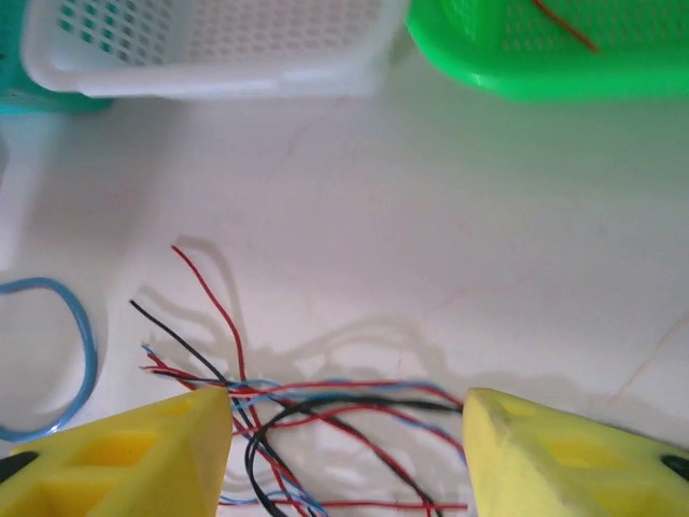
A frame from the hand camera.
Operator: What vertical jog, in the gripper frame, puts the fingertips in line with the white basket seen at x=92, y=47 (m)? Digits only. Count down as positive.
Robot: -0.072
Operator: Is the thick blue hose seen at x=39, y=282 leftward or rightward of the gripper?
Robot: left
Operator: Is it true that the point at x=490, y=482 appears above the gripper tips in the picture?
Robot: no
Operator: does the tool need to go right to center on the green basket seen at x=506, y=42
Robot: yes
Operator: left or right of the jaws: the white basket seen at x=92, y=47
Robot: left
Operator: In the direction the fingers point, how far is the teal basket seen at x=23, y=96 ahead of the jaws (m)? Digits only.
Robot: 0.277
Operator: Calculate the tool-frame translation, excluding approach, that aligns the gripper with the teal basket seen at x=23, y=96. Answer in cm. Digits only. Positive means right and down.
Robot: [-25.3, -3.8]
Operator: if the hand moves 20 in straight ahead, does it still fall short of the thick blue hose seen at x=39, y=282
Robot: no
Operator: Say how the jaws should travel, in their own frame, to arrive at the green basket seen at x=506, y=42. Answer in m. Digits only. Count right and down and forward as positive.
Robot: [0.104, -0.075, 0.242]
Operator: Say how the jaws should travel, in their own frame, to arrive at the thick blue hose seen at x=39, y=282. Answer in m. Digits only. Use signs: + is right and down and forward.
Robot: [-0.294, 0.128, 0.276]
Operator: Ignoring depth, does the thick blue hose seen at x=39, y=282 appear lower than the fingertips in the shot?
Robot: no
